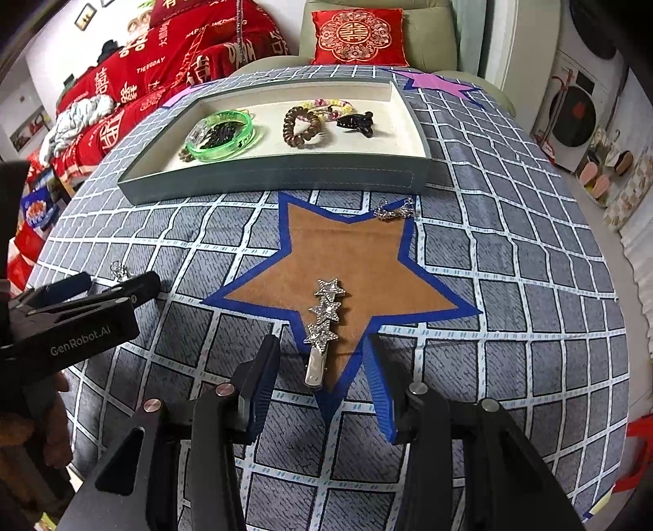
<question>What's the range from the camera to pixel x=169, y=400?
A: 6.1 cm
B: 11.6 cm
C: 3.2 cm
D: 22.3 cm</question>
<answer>B</answer>
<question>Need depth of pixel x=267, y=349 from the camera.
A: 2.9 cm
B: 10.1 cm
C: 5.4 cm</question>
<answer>B</answer>
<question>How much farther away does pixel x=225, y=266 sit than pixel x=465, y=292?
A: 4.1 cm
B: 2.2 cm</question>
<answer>B</answer>
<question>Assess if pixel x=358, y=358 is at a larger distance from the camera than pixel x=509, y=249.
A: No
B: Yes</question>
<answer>A</answer>
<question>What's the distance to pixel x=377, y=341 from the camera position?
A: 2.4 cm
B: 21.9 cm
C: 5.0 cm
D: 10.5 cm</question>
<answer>D</answer>
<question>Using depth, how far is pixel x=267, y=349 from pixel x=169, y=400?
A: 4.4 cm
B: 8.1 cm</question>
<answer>B</answer>
